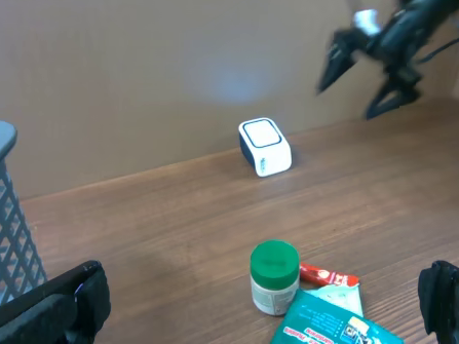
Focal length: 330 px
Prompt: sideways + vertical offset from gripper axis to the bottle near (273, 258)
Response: 0.6 centimeters to the right, 23.4 centimeters down.

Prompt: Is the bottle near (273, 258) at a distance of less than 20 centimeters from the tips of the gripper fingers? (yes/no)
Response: No.

